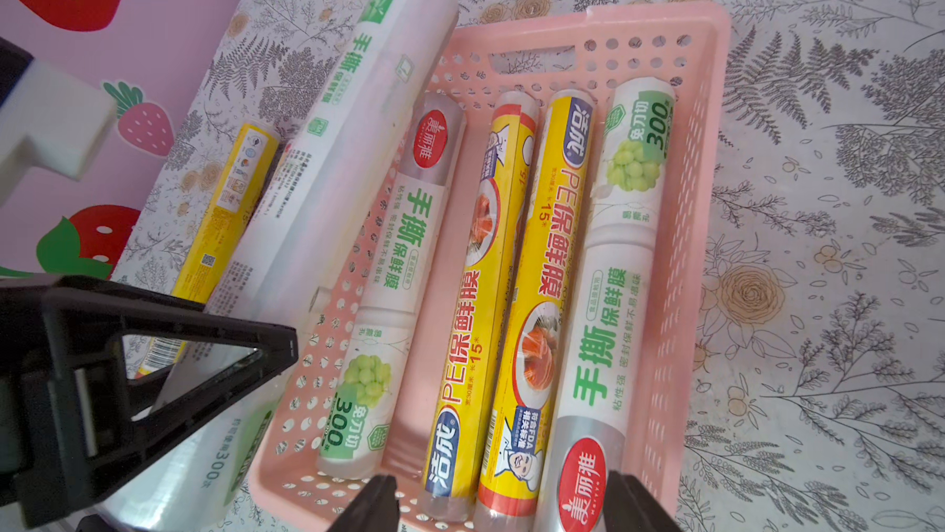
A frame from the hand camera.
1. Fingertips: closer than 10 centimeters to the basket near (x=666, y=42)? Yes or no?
No.
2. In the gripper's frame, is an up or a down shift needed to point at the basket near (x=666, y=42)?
Up.
